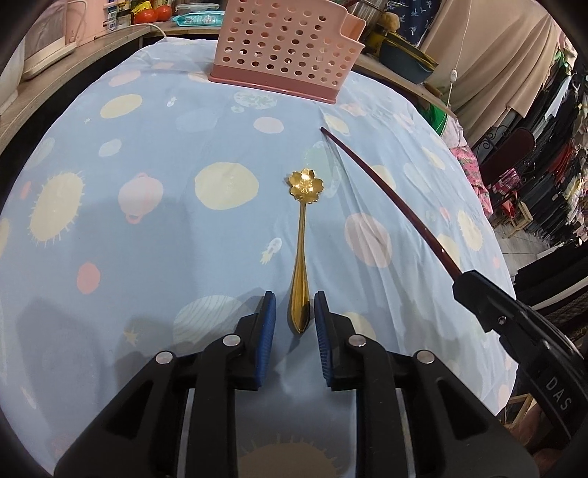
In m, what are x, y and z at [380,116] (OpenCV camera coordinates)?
(0.138, -0.197, 0.308)

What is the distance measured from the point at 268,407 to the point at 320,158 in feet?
0.650

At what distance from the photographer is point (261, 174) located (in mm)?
168

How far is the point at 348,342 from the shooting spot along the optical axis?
0.077 m

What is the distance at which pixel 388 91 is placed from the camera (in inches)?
16.76

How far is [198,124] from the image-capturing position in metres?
0.176

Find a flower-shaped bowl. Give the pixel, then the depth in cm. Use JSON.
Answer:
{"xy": [305, 186], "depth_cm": 17.2}

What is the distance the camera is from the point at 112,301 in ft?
0.303

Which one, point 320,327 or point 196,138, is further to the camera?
point 196,138

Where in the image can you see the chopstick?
(386, 190)

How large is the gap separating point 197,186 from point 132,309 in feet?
0.301

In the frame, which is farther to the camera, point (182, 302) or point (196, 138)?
point (196, 138)

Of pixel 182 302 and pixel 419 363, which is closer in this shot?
pixel 419 363

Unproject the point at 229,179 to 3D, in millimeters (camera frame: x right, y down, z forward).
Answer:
(-48, -44, 157)

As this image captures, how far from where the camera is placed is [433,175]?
269 mm

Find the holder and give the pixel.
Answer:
(283, 43)

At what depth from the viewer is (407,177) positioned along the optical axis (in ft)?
0.776

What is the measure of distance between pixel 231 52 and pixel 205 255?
0.808ft

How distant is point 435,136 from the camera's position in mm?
393

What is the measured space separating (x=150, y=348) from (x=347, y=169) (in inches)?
8.23
